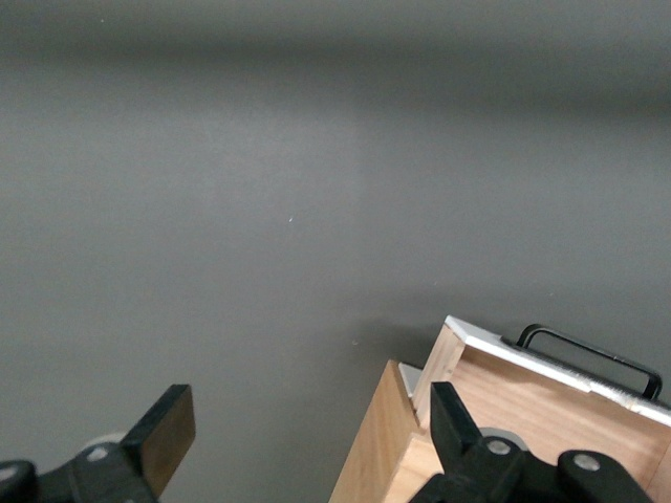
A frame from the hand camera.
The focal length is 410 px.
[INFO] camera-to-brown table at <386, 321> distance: no brown table visible
[INFO] the spot at pixel <160, 153> depth: 569 millimeters
